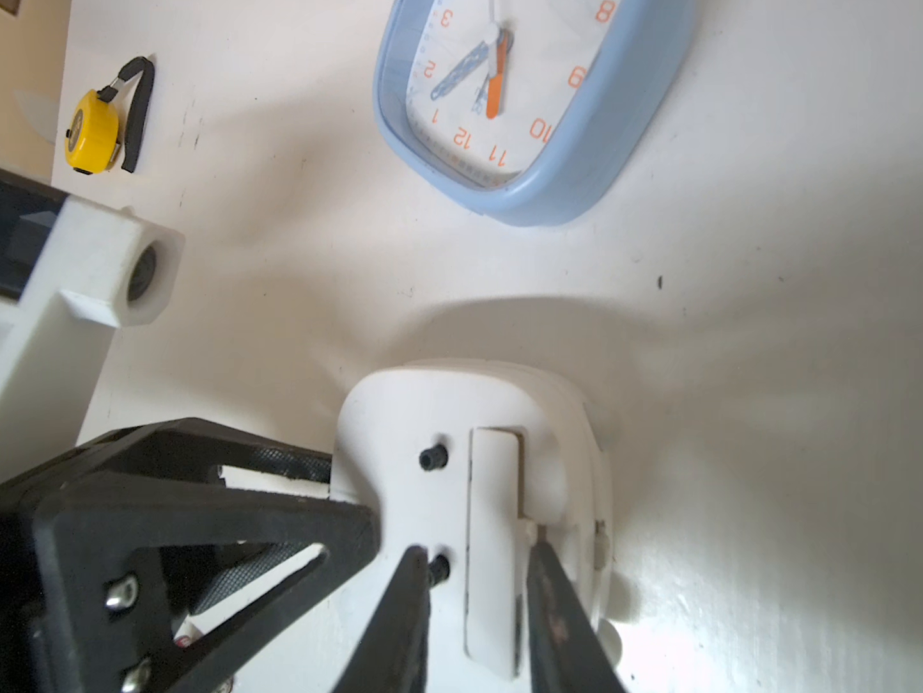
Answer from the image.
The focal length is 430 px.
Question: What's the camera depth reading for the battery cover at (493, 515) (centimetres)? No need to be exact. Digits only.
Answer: 12

